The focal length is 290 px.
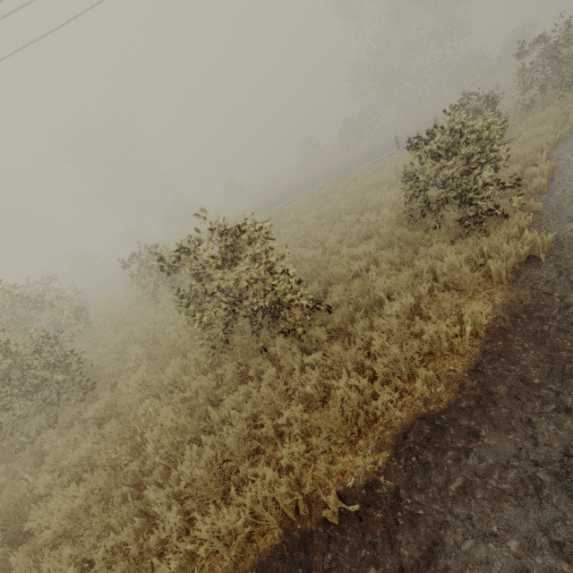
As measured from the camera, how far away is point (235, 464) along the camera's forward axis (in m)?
3.84

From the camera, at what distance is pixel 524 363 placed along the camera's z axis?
367cm

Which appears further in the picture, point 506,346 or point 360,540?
point 506,346

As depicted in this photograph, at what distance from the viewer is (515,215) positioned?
5738mm

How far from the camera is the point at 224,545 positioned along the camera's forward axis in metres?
3.21

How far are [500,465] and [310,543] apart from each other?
6.98 feet

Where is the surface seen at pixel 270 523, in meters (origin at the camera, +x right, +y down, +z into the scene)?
(-0.16, 2.48, 3.01)

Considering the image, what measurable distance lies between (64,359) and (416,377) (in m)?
8.05

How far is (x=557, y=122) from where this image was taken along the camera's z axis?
9773 mm

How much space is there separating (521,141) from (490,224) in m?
6.09

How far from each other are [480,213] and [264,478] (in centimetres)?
632

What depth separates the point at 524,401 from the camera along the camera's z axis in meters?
3.31

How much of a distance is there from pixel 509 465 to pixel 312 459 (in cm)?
216

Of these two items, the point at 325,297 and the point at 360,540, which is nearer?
the point at 360,540

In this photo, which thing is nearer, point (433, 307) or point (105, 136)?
point (433, 307)

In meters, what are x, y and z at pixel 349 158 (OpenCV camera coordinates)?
(5.15, -10.42, 23.39)

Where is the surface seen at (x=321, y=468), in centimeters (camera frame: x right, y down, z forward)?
(42, 216, 340)

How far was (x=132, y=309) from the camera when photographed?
39.1ft

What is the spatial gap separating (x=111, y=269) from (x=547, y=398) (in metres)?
33.3

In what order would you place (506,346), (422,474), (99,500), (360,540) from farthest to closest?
(99,500), (506,346), (422,474), (360,540)

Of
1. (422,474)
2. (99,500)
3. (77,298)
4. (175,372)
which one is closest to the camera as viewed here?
(422,474)

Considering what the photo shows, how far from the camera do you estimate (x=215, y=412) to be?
4.83 metres
